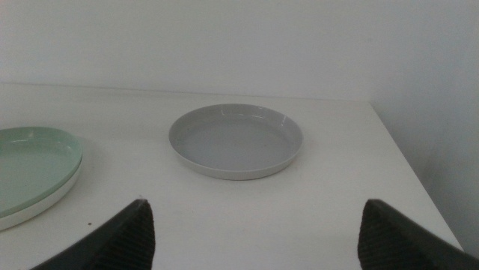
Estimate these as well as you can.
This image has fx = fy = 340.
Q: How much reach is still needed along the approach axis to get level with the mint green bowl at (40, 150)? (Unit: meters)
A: 0.304
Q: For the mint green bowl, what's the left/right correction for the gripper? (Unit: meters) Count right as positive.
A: -0.264
